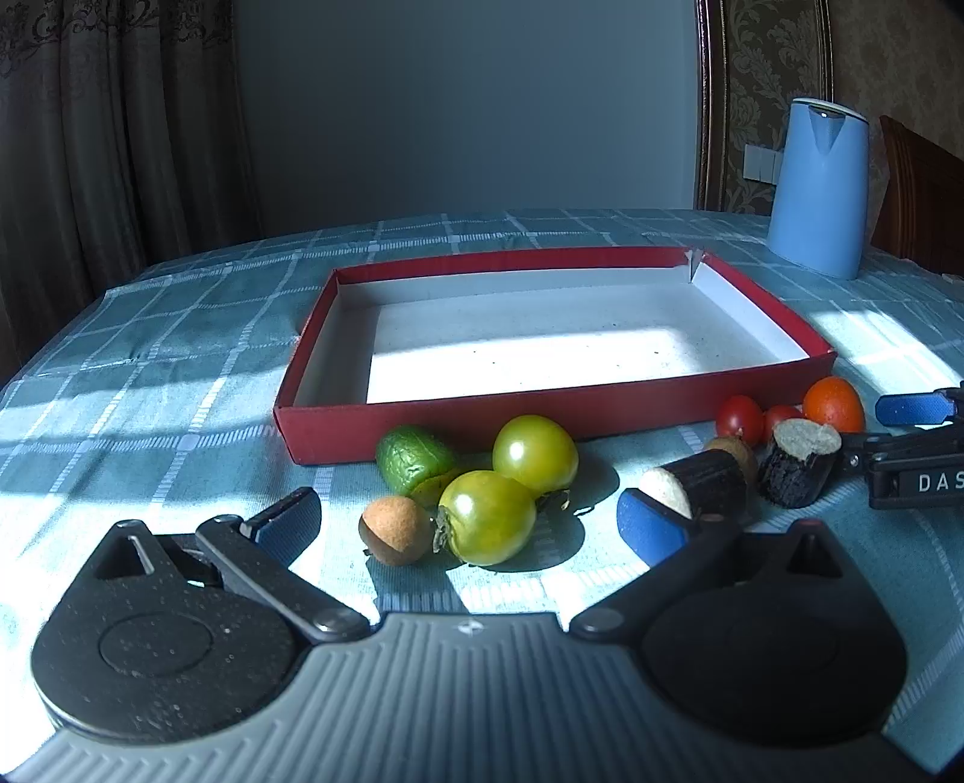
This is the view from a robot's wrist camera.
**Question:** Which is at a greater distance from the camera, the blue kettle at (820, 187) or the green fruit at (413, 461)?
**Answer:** The blue kettle

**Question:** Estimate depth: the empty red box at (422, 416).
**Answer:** 185 millimeters

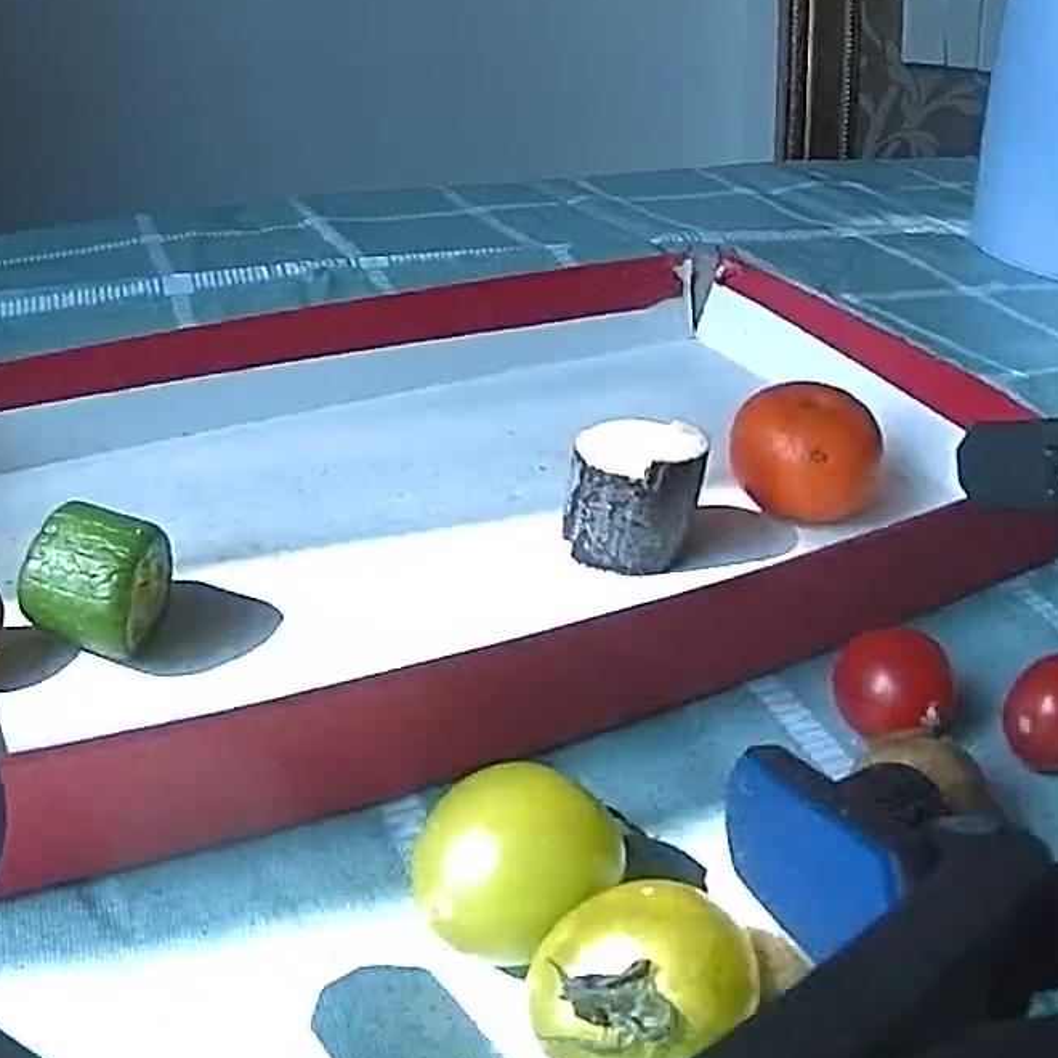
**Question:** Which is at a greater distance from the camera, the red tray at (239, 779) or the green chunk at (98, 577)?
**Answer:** The green chunk

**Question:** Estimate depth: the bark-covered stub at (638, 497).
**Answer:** 290 millimeters

